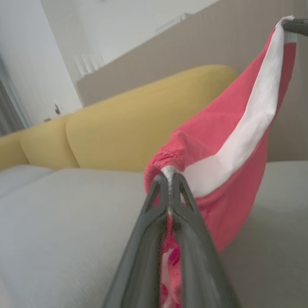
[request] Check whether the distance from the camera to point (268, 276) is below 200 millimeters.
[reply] No.
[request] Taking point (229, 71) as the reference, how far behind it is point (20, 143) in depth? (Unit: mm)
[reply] 1567 millimeters.
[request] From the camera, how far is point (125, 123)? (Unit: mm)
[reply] 940 millimeters.
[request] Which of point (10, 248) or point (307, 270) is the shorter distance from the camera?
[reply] Point (307, 270).
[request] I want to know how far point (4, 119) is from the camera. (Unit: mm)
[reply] 3008 millimeters.
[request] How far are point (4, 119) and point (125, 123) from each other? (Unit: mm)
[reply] 2856 millimeters.
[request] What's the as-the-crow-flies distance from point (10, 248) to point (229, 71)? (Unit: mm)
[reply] 919 millimeters.
